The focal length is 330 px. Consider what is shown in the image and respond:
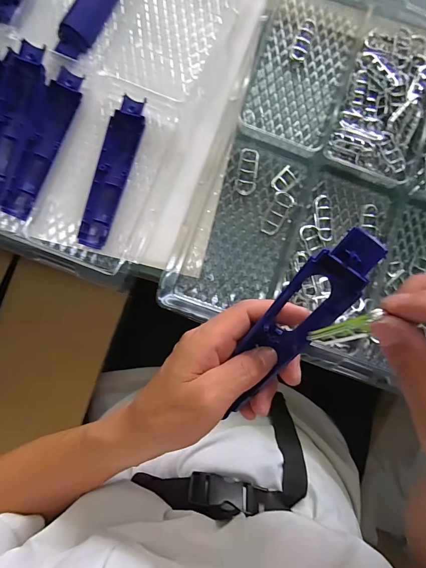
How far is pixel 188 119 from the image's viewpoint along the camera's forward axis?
36.8 centimetres

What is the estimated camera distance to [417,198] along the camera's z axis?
0.394 m

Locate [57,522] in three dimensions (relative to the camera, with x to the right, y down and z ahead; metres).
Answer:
(-0.131, 0.201, 0.277)

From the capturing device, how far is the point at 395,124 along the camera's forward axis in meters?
0.386

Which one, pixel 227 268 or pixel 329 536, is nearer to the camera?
pixel 329 536

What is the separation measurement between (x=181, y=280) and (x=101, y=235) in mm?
99

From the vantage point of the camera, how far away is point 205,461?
1.074ft

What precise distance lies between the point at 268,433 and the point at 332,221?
0.256 metres

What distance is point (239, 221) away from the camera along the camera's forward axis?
1.221 feet

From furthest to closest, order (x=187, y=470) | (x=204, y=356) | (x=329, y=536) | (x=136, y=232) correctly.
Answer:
(x=136, y=232), (x=187, y=470), (x=329, y=536), (x=204, y=356)

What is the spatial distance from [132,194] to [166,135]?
0.076 meters

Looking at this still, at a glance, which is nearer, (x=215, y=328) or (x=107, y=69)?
(x=215, y=328)

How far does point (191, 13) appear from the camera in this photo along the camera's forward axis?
39.0cm

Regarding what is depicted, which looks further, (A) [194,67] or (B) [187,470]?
(A) [194,67]

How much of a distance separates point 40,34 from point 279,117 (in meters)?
0.286

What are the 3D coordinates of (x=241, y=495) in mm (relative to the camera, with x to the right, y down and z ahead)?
(26, 197, 306)

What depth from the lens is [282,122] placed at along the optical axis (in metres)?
0.389

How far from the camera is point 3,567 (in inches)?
9.07

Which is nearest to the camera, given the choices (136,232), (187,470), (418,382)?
(418,382)

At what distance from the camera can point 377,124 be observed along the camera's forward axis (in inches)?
15.40

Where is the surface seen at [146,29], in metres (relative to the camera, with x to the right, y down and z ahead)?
(-0.077, -0.294, 0.380)

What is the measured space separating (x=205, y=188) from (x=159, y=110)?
11.5cm

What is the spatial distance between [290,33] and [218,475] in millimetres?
502
